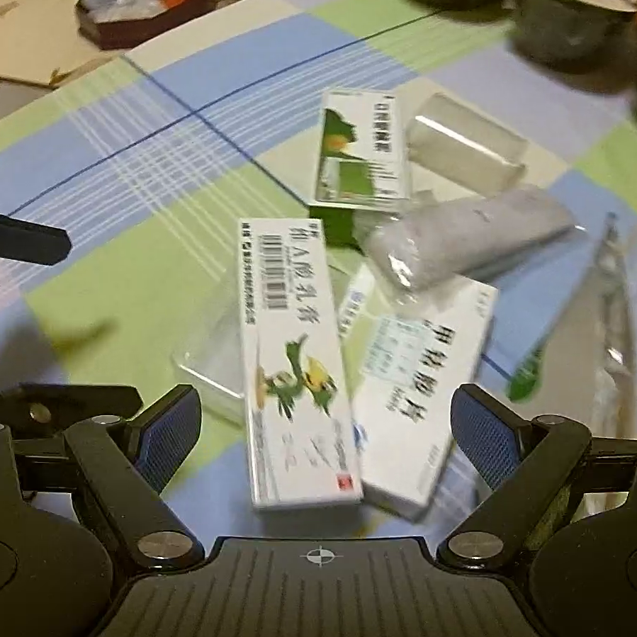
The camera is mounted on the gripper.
[INFO] the white carton at x=299, y=416 breadth: 3.7 cm
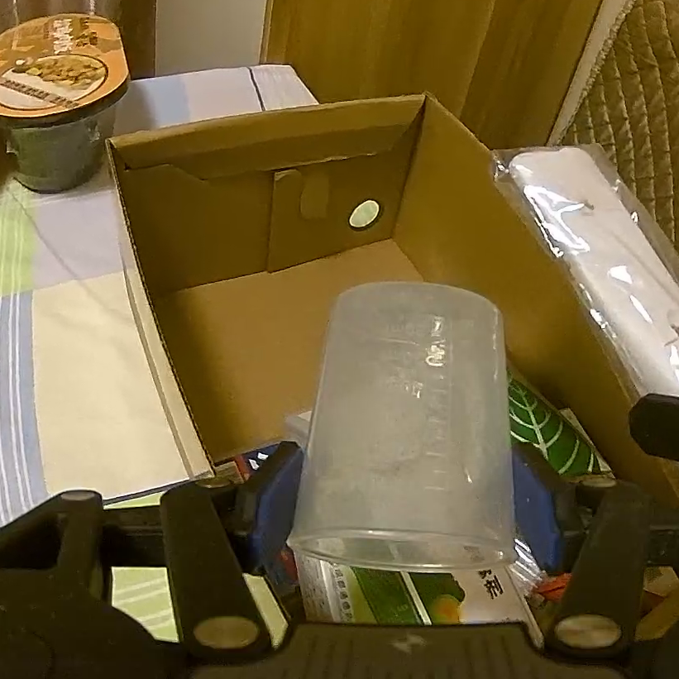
[INFO] the translucent plastic cup at x=408, y=456 breadth: 4.7 cm
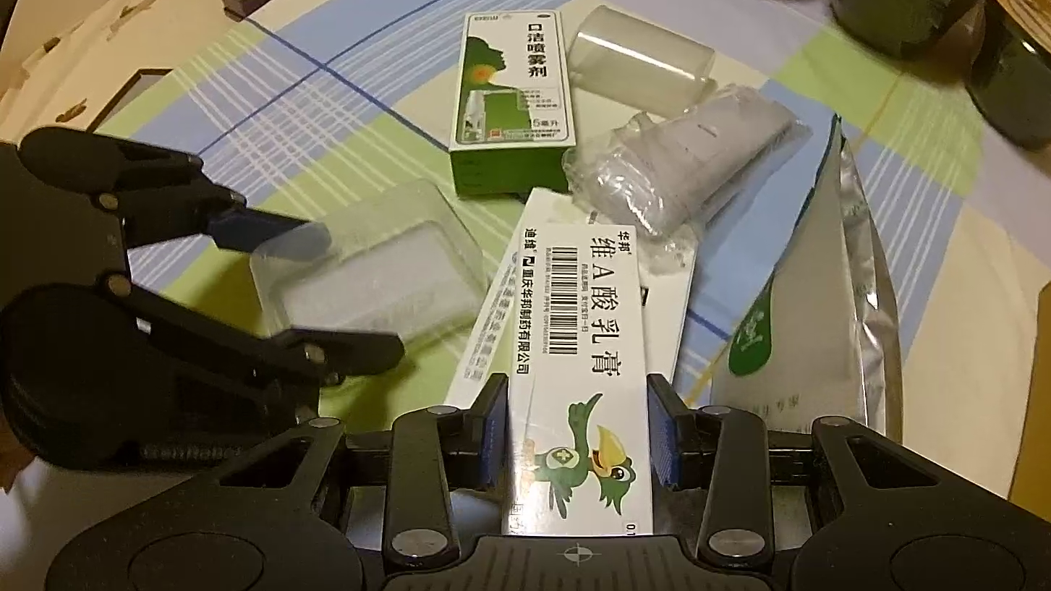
[INFO] the green-and-white box at x=512, y=134 breadth: 5.3 cm
